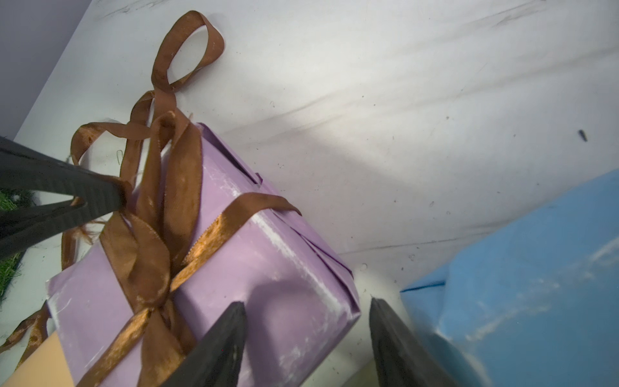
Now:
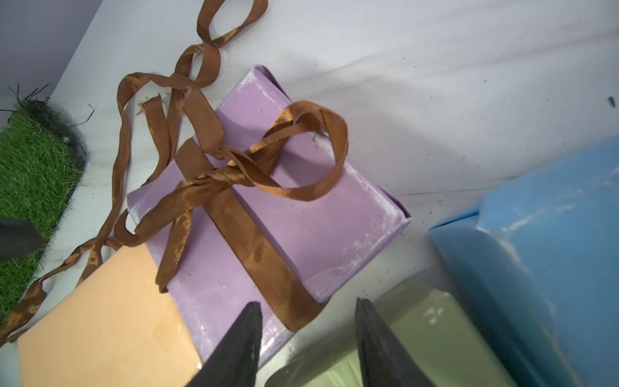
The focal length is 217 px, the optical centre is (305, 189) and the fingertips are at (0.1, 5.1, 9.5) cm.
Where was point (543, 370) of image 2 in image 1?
out of view
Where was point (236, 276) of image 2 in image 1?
out of view
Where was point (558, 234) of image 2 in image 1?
[535, 347]
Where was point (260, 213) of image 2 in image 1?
[190, 304]
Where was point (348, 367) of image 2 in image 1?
out of view
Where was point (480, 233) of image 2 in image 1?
[441, 339]
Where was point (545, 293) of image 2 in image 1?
out of view
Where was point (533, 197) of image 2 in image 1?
[501, 285]
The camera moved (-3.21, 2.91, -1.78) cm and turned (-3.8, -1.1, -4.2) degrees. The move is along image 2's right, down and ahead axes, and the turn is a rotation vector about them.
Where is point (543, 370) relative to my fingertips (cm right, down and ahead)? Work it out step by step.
Same point in image 1: out of view, so can't triangulate
Depth ≈ 9.1 cm
Right of the camera ≈ 10.0 cm
Down from the camera ≈ 7.1 cm
Offset = (right, down, depth) - fingertips = (10.0, 7.1, 9.1) - (0.1, 5.1, 9.5) = (9.9, 2.0, -0.4) cm
Between the fingers? no
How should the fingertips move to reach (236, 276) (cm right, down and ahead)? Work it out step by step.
Same point in image 1: out of view, so can't triangulate
Depth ≈ 12.2 cm
Right of the camera ≈ -3.9 cm
Down from the camera ≈ 4.5 cm
Offset = (right, down, depth) - fingertips = (-3.9, 4.5, 12.2) - (0.1, 5.1, 9.5) = (-4.0, -0.6, 2.7) cm
Between the fingers? no
